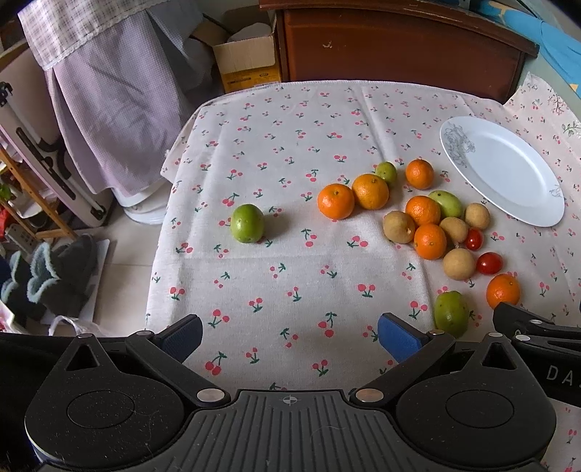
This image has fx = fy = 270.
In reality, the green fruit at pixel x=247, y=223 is 2.8 cm wide.
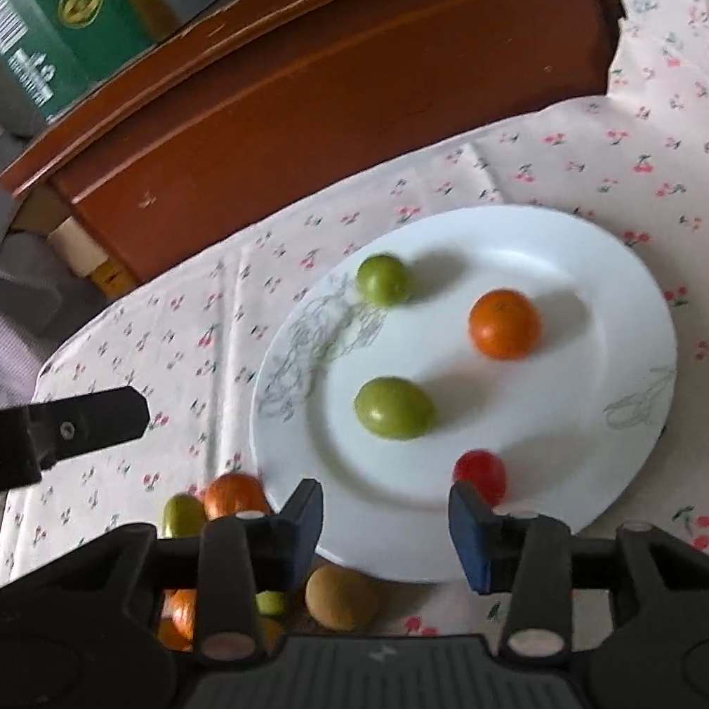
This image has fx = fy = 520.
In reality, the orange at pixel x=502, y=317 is 3.2 cm wide.
